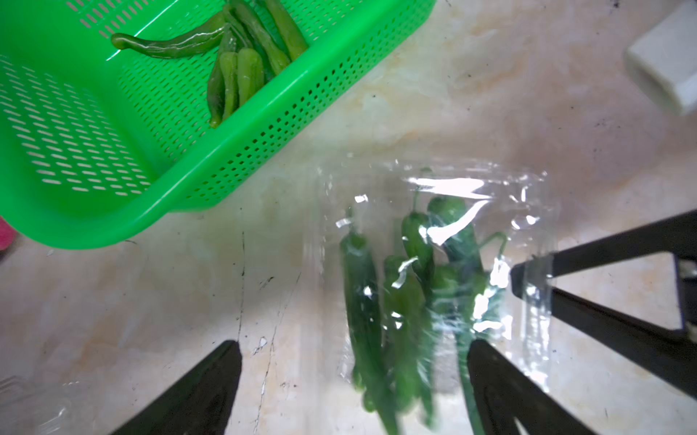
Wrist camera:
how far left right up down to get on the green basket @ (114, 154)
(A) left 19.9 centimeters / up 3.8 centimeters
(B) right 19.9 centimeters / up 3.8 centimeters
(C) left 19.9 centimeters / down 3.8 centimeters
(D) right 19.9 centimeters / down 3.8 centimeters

(A) left 19.9 centimeters / up 3.8 centimeters

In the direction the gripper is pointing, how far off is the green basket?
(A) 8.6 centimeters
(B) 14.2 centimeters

(B) 14.2 centimeters

